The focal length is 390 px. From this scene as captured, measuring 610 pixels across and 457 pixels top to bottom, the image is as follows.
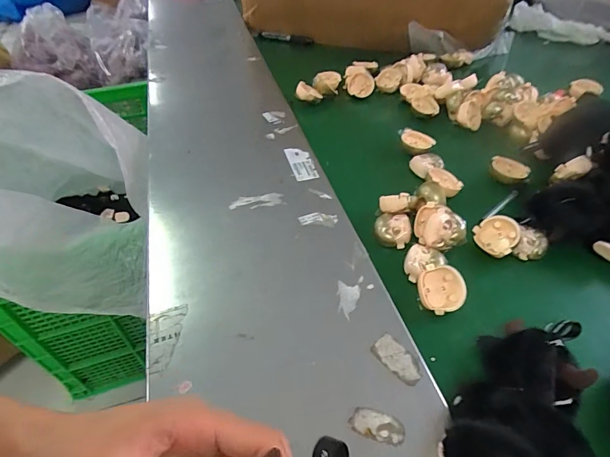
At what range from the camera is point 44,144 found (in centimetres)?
57.2

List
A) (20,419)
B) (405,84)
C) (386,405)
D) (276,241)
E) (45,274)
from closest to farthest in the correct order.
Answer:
1. (20,419)
2. (386,405)
3. (276,241)
4. (45,274)
5. (405,84)

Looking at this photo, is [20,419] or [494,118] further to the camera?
[494,118]

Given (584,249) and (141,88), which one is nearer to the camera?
(584,249)

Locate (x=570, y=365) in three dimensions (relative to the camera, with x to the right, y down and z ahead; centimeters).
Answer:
(22.4, 11.6, 32.6)

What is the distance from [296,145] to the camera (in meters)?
0.576

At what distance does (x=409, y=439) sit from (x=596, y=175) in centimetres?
40.9

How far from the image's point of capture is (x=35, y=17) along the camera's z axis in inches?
50.79

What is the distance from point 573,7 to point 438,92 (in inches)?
29.80

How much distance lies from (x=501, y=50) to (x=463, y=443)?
2.982 feet

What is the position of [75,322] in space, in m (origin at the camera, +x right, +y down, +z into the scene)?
(-0.486, 0.199, 0.818)

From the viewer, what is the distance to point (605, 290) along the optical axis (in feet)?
1.433

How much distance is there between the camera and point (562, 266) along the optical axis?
45.5 cm

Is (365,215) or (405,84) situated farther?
(405,84)

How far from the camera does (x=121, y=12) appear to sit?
1553 mm

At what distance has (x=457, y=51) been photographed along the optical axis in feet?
2.696

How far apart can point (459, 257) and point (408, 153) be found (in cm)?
19.3

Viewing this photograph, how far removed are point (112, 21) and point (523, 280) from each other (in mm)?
1545

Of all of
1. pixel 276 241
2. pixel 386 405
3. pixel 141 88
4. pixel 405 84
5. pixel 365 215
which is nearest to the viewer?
pixel 386 405

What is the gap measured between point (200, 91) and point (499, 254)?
74.6 cm

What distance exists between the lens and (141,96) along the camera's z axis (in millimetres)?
1102

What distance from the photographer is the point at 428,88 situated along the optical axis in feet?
2.323

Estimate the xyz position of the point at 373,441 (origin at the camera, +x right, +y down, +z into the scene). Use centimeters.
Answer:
(5.3, 16.6, 30.1)
